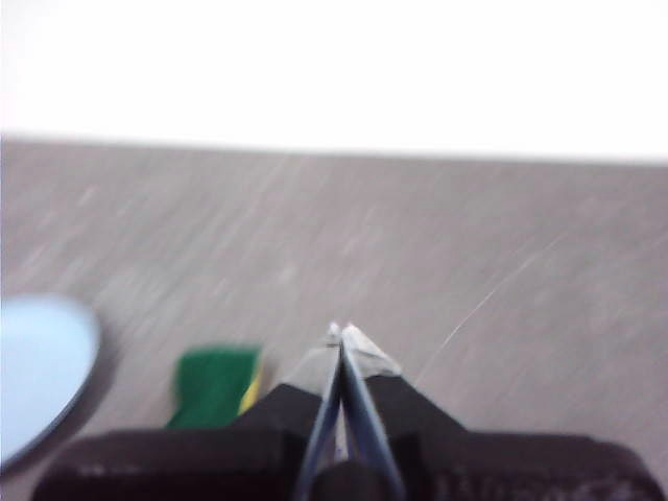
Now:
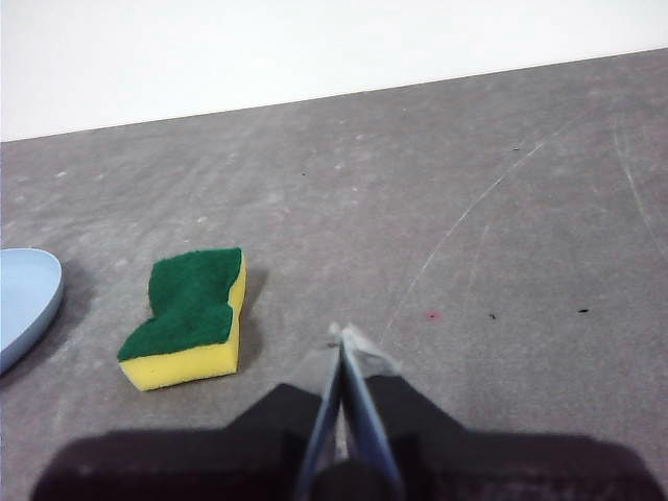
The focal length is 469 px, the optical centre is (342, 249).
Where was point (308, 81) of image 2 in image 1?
[328, 134]
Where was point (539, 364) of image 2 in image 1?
out of view
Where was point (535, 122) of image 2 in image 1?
[534, 226]
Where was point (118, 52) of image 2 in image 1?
[150, 80]
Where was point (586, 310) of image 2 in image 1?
hidden
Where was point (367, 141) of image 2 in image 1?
[379, 217]
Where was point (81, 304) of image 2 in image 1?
[110, 368]
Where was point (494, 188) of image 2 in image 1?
[489, 300]
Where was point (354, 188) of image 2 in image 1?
[363, 273]
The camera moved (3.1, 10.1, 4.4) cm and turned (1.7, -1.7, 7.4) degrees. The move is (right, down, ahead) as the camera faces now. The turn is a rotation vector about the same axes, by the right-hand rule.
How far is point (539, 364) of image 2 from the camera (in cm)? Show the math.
Match in image 1: out of view, so can't triangulate
Depth ~ 26.1 cm
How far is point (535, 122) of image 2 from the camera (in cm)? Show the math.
Match in image 1: (534, 226)
Lens distortion: small
Corrected for the turn = (534, 226) rotated by (-1.7, 1.7, -7.4) degrees = (546, 214)
Parallax in y = 214 - 122 = 92 px
Pixels from centre = 214 - 249 = -35 px
Depth = (focal length * move down - pixels from centre * move ahead) / parallax = (469 * 10.1 - (-35) * 4.4) / 92 = (4736.9 - (-154)) / 92 = 4890.9 / 92 = 53.2 cm
